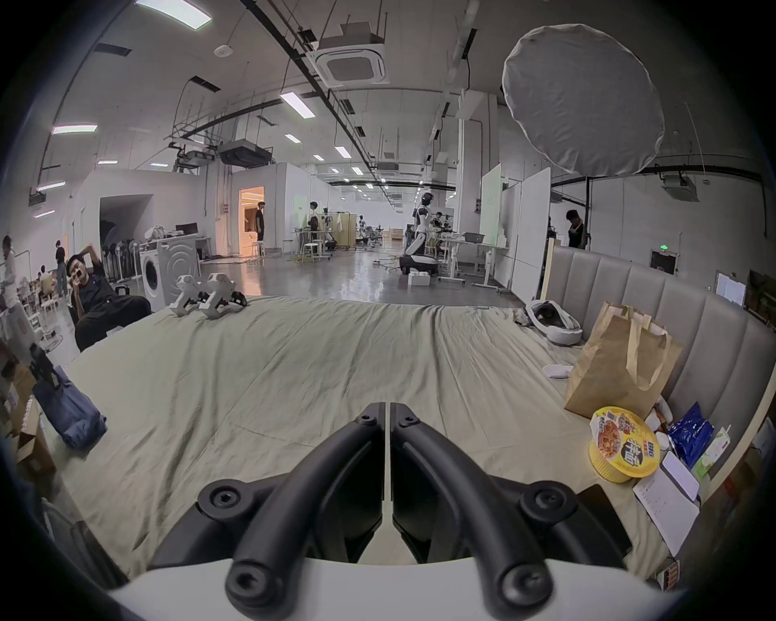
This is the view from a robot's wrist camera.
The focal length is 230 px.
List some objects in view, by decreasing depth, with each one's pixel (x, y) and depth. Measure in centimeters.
white humanoid robot: [414, 256]; 410.3 cm
white robotic gripper device: [192, 293]; 84.8 cm
white VR headset: [559, 327]; 68.3 cm

